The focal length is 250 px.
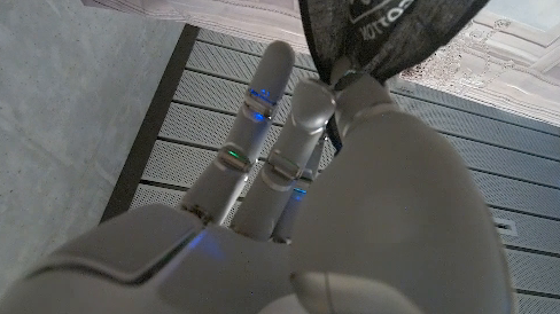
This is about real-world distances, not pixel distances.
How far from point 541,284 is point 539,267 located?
0.270ft

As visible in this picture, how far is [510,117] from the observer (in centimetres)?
156.4

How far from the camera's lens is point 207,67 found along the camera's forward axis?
56.28 inches

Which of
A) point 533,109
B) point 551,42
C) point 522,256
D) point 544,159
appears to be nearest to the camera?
point 551,42

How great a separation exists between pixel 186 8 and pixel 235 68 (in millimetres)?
940

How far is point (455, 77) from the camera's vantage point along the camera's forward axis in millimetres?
516

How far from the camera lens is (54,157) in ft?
2.670

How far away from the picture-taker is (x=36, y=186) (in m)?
0.767

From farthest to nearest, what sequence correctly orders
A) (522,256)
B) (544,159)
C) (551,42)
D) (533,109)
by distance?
1. (544,159)
2. (522,256)
3. (533,109)
4. (551,42)

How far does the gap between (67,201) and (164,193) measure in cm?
30.2

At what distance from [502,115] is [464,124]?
353mm

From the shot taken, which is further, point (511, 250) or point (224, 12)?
point (511, 250)

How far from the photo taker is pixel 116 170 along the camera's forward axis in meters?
1.102

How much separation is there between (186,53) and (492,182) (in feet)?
5.941

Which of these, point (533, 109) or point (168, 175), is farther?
point (168, 175)

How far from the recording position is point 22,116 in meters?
0.713

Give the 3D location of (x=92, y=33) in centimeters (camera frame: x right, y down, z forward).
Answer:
(-55.5, -33.7, 89.2)

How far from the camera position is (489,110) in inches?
61.82

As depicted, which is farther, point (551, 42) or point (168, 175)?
point (168, 175)

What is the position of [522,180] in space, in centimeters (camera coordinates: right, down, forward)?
(145.5, 12.6, 134.5)

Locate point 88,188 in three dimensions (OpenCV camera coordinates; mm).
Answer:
(-644, 107, 966)

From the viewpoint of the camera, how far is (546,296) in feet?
3.441

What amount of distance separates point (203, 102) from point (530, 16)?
1.220 m
